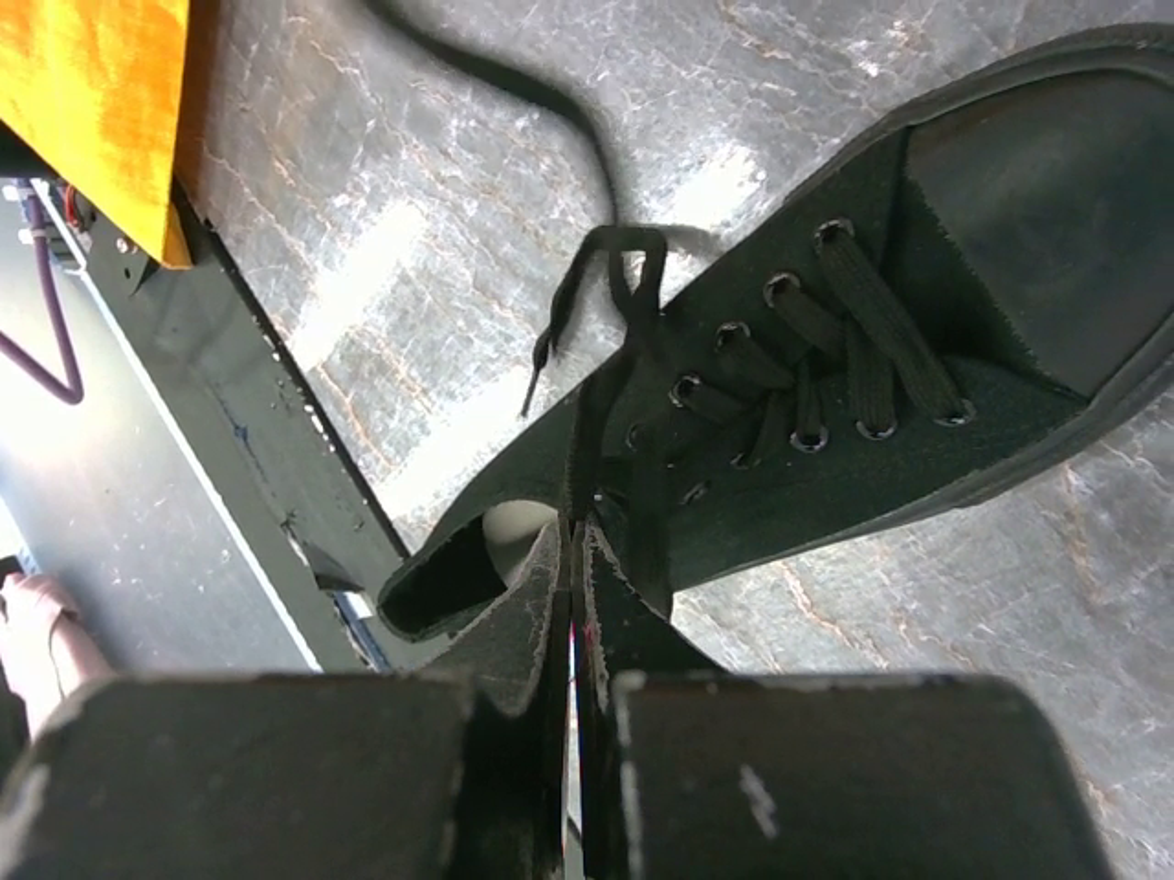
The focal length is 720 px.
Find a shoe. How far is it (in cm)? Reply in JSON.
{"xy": [947, 312], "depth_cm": 14.7}
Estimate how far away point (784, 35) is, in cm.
19.1
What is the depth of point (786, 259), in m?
0.17
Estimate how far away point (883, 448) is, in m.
0.17
